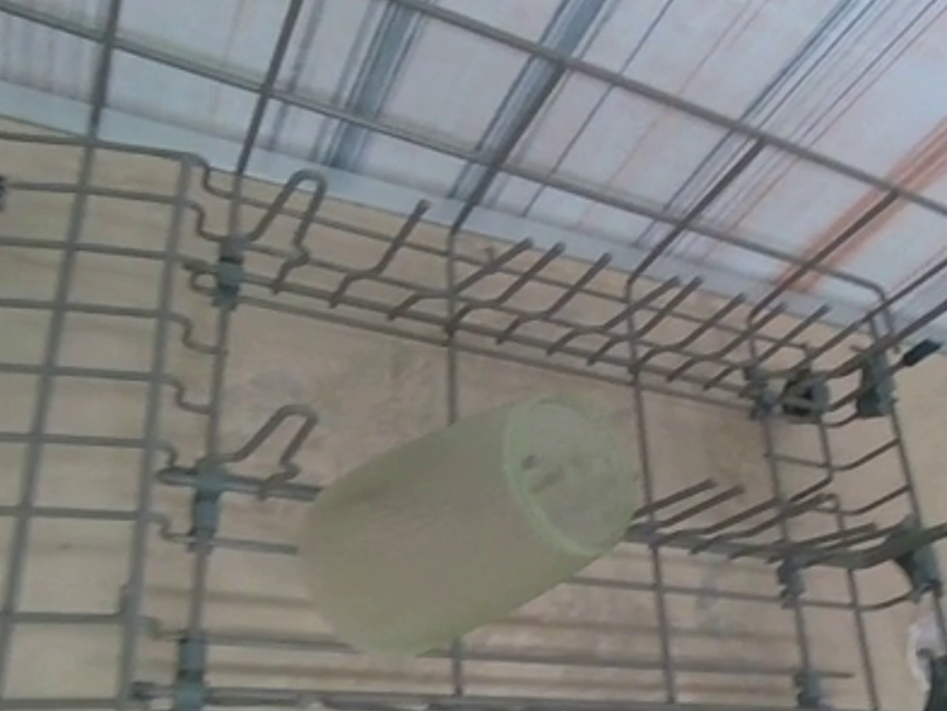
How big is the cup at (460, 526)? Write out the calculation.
Real span ≈ 13.2 cm
Edges: (311, 597), (629, 447)
Span in pixels = √((629 − 311)² + (597 − 447)²) = 352 px
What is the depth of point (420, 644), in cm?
36.2
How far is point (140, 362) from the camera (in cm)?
42.1
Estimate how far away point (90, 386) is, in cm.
40.6
